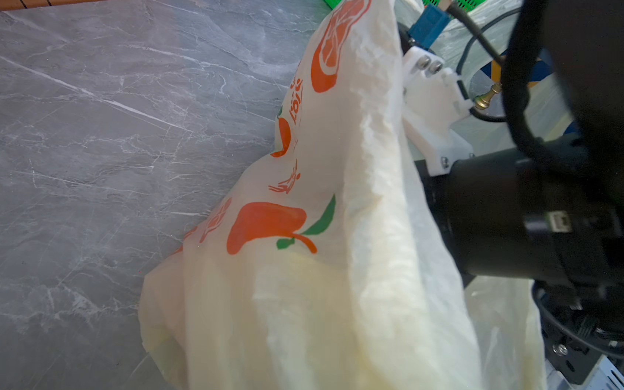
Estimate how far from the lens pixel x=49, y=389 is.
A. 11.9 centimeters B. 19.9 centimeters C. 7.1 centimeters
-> B
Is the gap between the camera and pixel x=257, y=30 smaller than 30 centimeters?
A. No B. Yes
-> A
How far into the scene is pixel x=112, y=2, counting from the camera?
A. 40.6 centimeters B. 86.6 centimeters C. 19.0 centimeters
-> A
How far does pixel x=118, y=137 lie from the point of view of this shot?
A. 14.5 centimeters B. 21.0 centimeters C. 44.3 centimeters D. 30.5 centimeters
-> D
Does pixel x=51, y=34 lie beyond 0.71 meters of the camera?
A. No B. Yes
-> A
